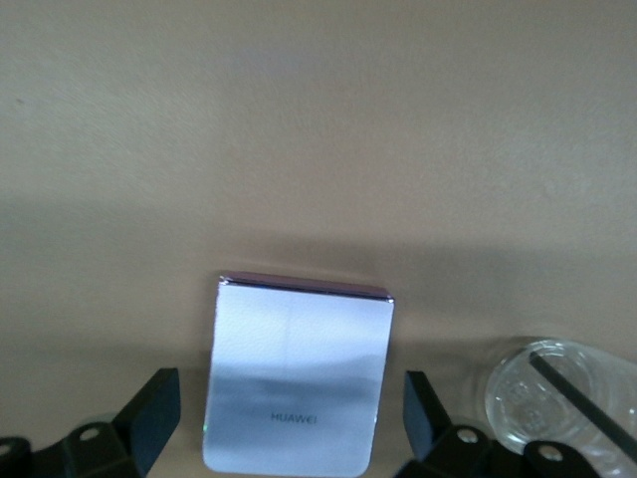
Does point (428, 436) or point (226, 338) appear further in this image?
point (226, 338)

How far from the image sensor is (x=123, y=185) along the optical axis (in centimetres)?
16.7

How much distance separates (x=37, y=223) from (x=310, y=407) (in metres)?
0.144

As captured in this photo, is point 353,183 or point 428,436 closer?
point 428,436

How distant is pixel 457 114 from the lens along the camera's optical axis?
0.173 m

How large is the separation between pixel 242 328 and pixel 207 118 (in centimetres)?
9.1

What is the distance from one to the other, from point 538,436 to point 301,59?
21.7cm

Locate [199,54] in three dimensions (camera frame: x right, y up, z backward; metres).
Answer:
(-0.052, 0.079, -0.162)

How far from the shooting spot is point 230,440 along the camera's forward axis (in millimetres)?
168

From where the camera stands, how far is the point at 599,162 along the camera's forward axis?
0.180 meters

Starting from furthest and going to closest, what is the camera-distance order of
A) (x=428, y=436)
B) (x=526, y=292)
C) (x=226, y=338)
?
1. (x=526, y=292)
2. (x=226, y=338)
3. (x=428, y=436)

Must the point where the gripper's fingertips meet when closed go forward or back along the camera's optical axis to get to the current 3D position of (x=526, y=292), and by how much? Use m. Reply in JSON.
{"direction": "forward", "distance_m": 0.021}

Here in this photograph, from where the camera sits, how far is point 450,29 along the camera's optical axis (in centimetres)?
16.8

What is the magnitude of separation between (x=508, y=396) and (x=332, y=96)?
16.8 centimetres

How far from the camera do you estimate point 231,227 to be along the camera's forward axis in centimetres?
17.2

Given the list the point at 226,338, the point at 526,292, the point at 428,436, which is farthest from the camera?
the point at 526,292

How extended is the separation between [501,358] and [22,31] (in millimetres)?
257

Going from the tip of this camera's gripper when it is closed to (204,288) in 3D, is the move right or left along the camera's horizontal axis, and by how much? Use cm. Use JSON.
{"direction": "left", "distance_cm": 4.2}

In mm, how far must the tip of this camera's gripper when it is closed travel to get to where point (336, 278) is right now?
48

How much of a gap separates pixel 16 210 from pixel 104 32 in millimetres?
85

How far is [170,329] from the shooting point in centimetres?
17.6

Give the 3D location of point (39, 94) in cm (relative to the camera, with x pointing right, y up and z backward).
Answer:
(-11.8, 6.1, -16.0)

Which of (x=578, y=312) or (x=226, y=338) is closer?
(x=226, y=338)

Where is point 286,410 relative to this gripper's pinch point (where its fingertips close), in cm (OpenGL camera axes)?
(-0.4, -1.5, -0.5)

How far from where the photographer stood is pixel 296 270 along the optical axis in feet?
0.581

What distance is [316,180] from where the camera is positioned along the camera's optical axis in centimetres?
17.2

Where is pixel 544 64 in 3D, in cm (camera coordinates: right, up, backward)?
(10.1, 8.0, -17.3)
